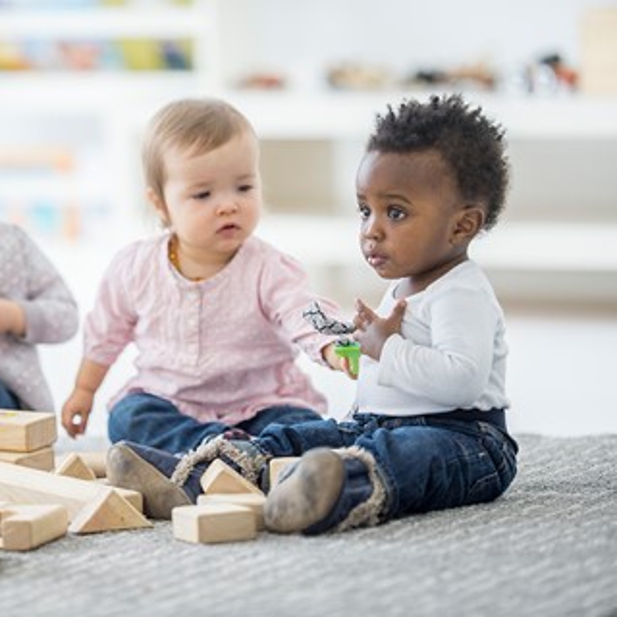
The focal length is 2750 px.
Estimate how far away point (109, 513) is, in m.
2.80
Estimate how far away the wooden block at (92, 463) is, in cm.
310.5
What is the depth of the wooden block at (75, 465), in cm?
300.0
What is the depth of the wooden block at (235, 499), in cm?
277.7
